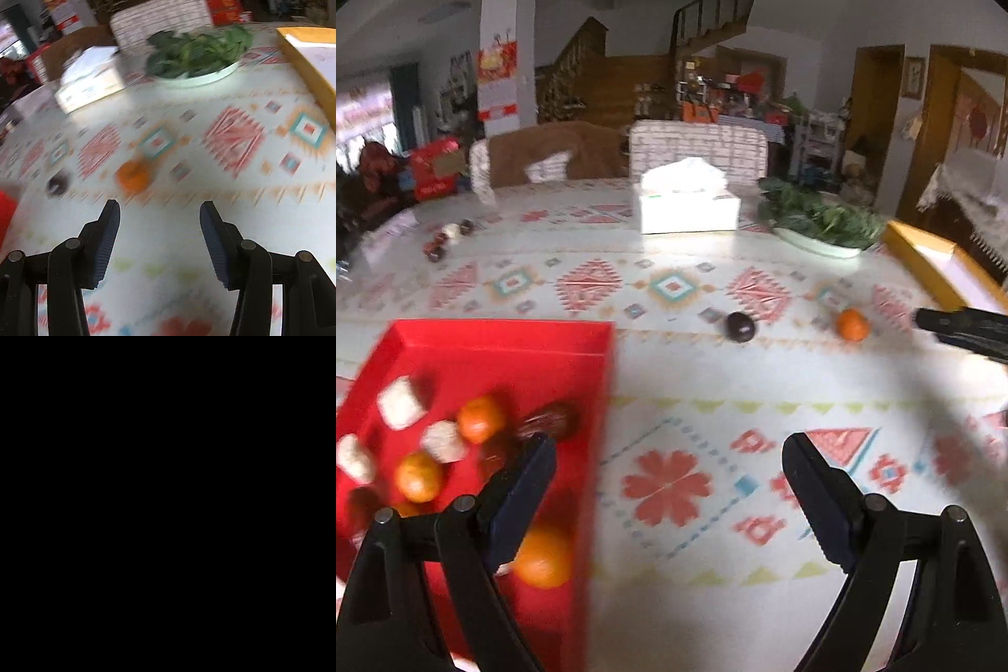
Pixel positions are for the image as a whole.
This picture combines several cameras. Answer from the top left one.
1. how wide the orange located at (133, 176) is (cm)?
3.3
